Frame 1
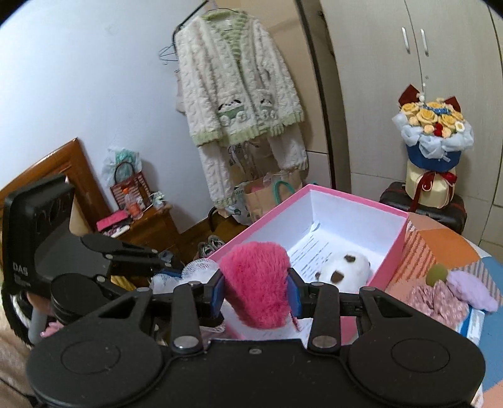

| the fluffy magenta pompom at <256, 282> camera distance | 12.9 centimetres |
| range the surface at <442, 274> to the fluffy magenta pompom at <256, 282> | 33.2 centimetres |
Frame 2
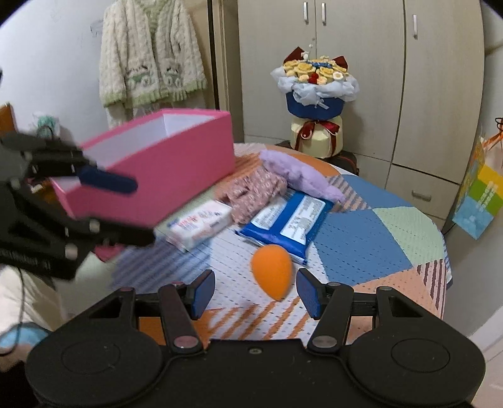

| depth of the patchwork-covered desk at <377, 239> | 28.0 centimetres |
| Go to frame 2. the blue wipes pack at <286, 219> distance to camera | 27.4 centimetres |
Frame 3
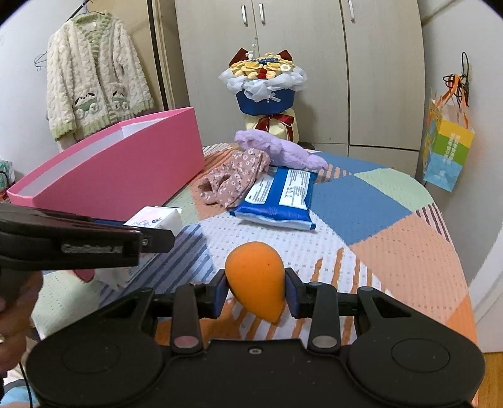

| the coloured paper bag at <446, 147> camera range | 43.4 centimetres |
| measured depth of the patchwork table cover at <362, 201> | 27.4 centimetres |
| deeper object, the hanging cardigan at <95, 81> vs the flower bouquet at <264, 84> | The hanging cardigan |
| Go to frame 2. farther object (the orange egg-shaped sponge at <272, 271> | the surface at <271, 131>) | The surface at <271, 131> |
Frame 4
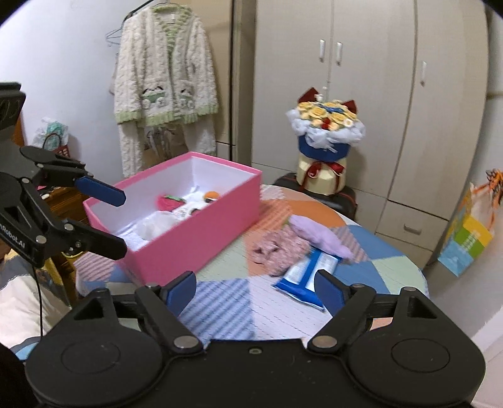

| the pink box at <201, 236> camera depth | 35.3 centimetres |
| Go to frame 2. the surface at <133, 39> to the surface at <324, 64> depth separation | 12.4 centimetres |
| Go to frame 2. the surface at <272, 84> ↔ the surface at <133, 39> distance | 69.6 centimetres |
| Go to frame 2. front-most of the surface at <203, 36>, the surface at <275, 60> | The surface at <275, 60> |
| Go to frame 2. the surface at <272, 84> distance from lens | 88.9 centimetres |
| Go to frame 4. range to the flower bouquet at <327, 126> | 68.7 centimetres |
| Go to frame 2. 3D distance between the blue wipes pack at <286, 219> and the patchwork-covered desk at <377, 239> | 12.8 centimetres |
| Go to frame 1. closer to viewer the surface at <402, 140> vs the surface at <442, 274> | The surface at <442, 274> |
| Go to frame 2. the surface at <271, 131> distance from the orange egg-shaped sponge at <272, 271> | 94.7 centimetres |
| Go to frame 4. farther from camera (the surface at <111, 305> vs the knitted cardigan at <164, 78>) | The knitted cardigan at <164, 78> |
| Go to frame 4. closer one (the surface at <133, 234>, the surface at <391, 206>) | The surface at <133, 234> |
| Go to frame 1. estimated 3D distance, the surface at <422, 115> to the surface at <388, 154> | 37.4 centimetres |
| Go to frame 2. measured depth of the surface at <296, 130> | 76.0 centimetres |
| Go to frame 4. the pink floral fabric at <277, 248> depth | 38.8 centimetres |
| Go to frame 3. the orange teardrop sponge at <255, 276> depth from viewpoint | 12.5 centimetres |
